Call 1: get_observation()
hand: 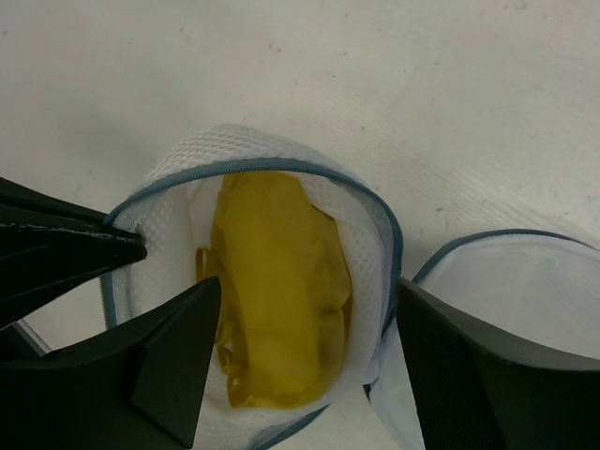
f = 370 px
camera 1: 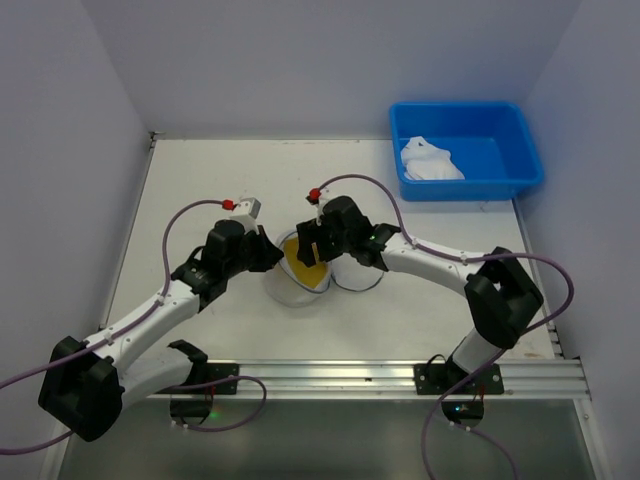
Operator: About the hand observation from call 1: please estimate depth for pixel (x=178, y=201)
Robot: Looks like 6.8 in.
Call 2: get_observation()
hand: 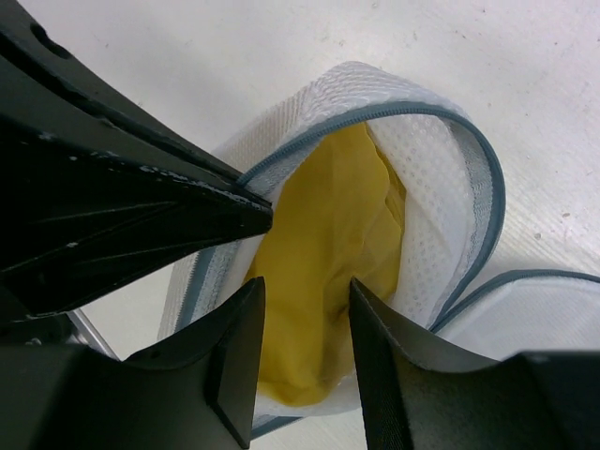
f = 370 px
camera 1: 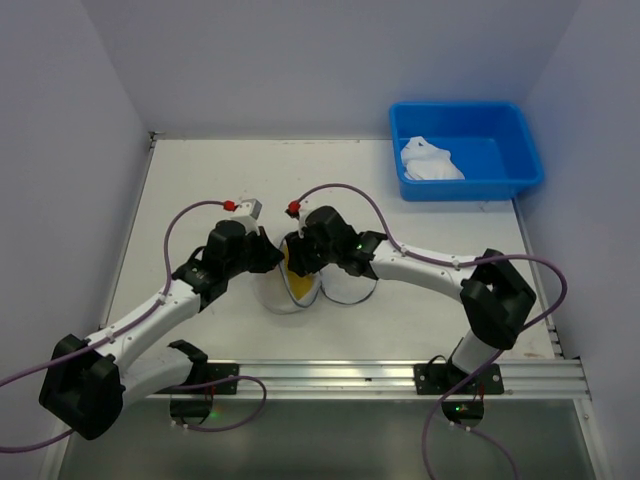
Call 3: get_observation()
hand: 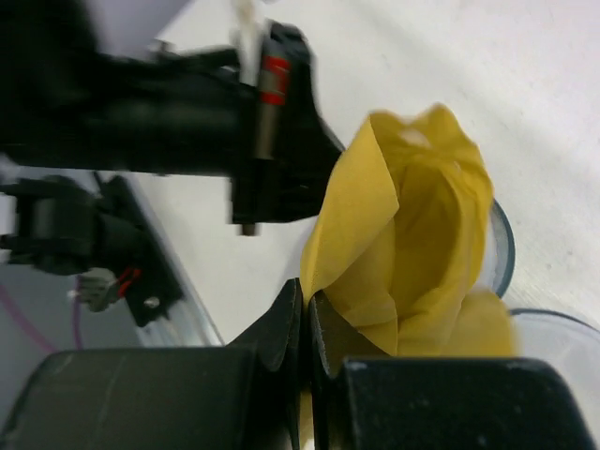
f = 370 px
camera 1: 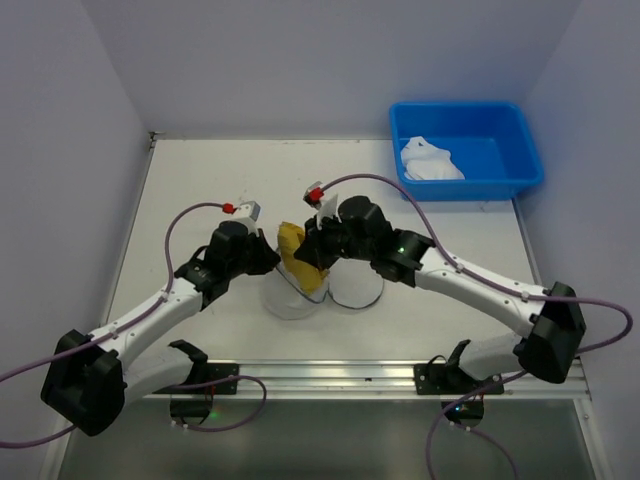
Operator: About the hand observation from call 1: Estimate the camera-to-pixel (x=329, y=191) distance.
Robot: Looks like 6.4 in.
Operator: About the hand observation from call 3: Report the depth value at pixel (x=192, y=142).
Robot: 6.8 in from the camera.
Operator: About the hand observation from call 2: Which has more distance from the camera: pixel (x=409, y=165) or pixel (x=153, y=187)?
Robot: My answer is pixel (x=409, y=165).
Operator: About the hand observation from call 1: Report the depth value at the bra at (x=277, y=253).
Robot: The depth is 7.1 in.
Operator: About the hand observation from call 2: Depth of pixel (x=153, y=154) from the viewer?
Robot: 3.9 in or so.
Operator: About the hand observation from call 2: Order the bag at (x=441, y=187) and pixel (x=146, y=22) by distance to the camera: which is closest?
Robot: the bag at (x=441, y=187)
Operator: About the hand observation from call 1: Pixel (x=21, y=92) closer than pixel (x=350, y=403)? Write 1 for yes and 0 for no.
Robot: 0
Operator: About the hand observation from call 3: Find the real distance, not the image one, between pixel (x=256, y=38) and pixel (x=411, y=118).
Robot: Somewhere around 9.7 in.
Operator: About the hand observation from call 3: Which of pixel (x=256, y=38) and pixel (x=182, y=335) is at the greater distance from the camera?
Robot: Pixel (x=182, y=335) is more distant.
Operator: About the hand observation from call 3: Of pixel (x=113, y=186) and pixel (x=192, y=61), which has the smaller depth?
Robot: Going with pixel (x=192, y=61).
